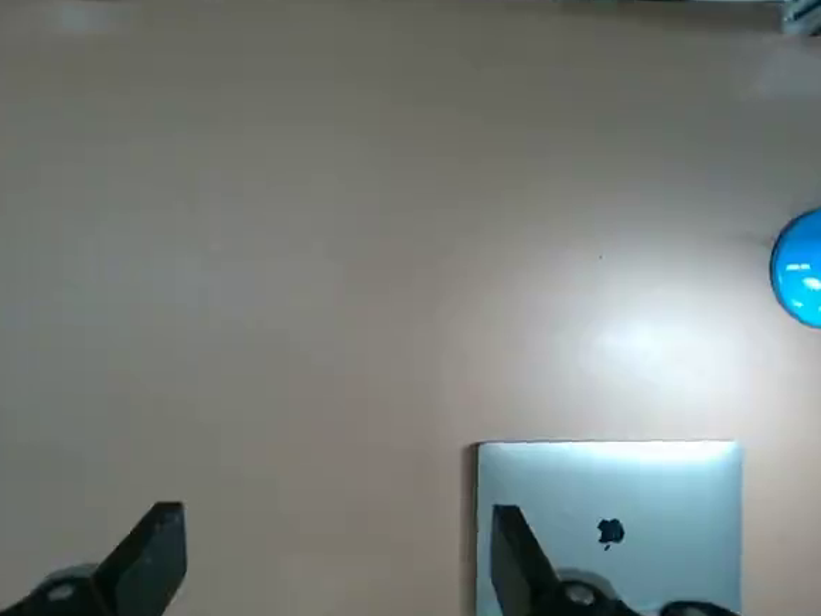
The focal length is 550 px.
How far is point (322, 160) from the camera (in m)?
0.626
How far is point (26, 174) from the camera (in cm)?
62.4
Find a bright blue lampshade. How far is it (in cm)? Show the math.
Position in the image: (797, 249)
Edge pixels: (795, 220), (795, 316)
Apparent size = 316 - 220 = 96 px
Actual size ≈ 11.0 cm
Depth = focal length × actual size / apparent size = 550 × 11.0 / 96 = 63.0 cm
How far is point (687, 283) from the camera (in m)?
0.630
